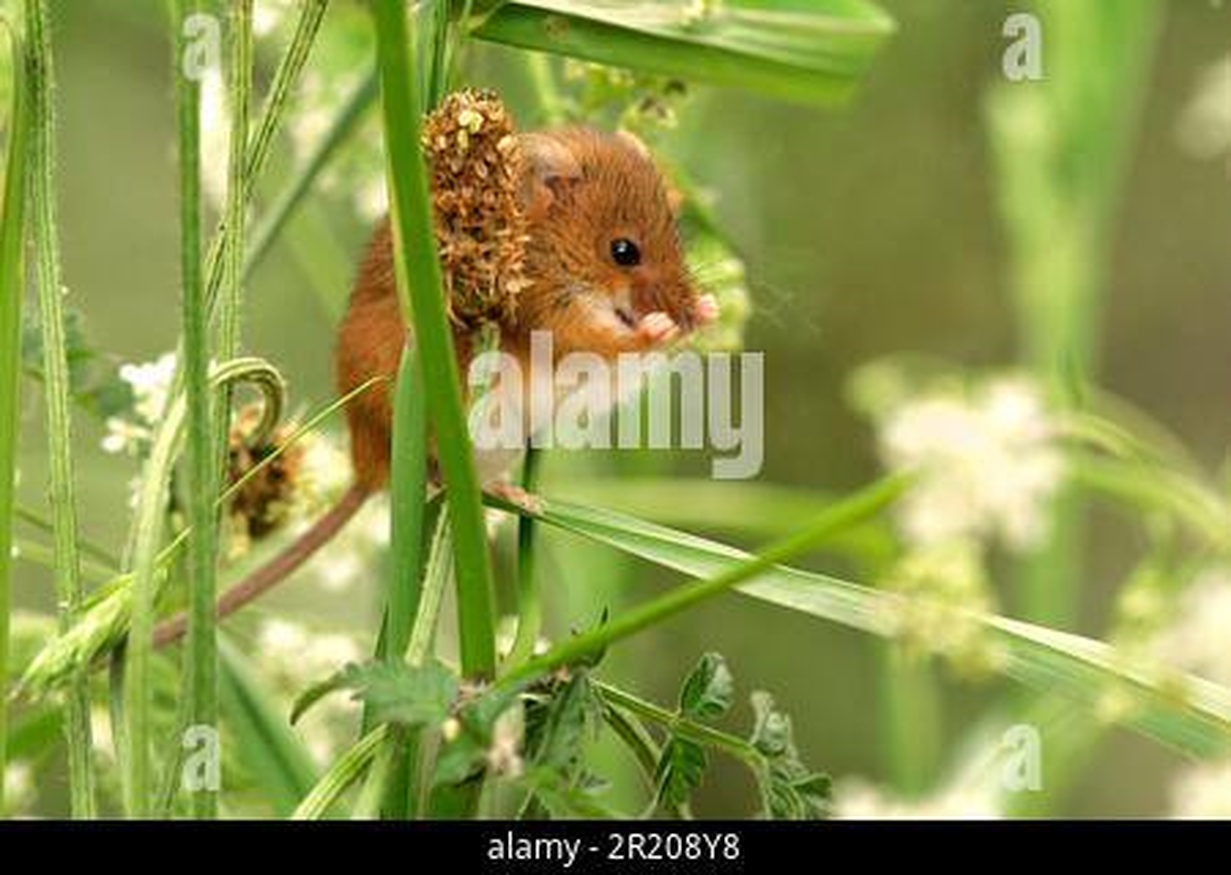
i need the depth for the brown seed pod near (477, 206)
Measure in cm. 35.9cm.
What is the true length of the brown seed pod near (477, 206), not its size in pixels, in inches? 1.0in.
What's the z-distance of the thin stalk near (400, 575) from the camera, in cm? 34.8cm.
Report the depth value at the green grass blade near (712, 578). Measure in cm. 33.3cm.
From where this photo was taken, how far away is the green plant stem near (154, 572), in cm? 33.1cm.
